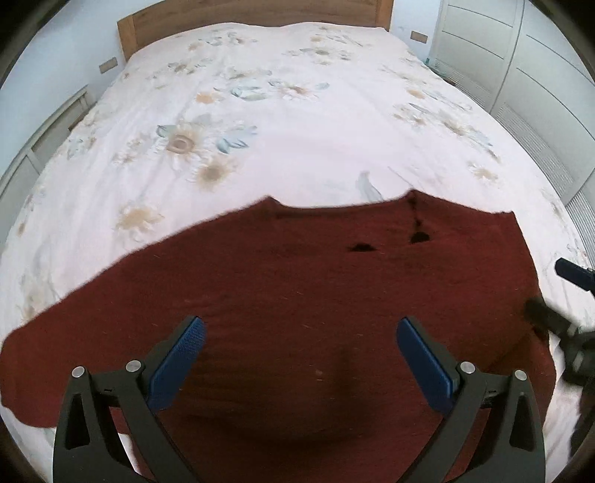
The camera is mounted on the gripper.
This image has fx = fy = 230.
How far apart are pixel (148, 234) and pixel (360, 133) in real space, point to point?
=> 31.6 cm
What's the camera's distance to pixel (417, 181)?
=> 25.9 cm
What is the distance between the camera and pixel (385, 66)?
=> 56.9 cm
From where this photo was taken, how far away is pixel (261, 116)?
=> 32.7 cm
